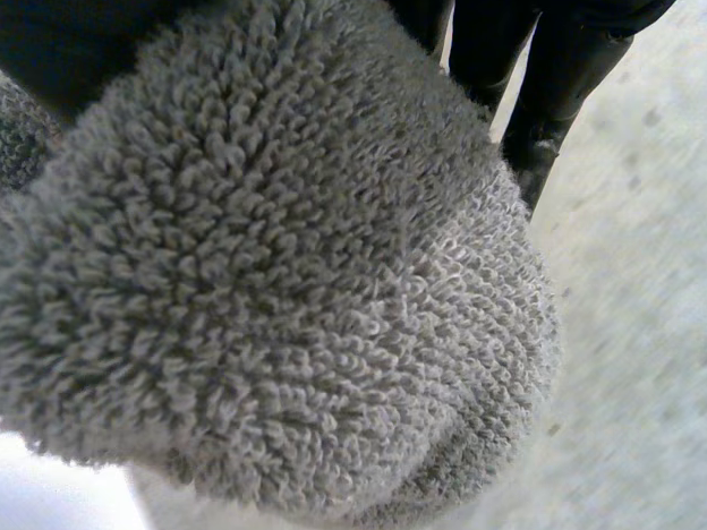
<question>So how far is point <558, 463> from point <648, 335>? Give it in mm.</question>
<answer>about 156 mm</answer>
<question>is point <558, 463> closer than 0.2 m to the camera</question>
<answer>no</answer>
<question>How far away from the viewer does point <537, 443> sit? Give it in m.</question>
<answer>about 0.430 m</answer>
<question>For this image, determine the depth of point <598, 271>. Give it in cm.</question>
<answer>about 45.7 cm</answer>
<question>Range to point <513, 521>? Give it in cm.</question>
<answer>about 41.8 cm</answer>
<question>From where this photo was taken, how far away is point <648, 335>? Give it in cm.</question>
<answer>about 44.6 cm</answer>
